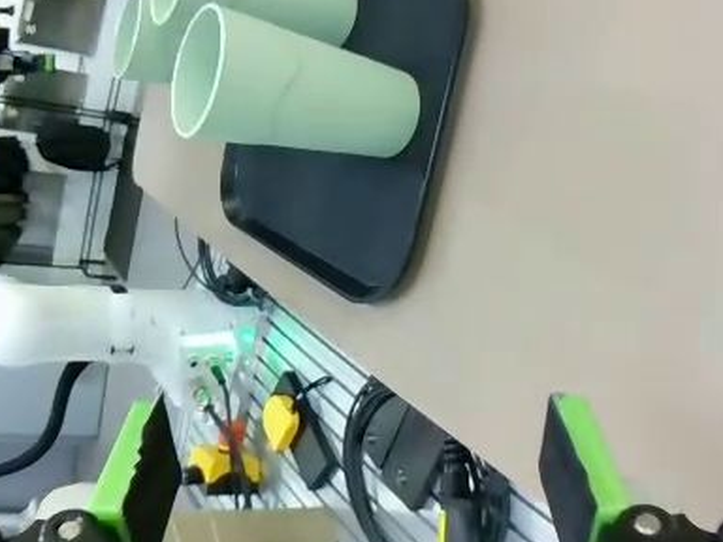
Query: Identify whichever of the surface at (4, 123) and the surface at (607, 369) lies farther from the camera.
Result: surface at (4, 123)
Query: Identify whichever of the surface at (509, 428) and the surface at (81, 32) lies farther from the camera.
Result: surface at (81, 32)
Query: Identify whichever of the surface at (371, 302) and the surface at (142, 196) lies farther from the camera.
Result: surface at (142, 196)
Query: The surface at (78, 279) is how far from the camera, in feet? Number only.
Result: 14.0
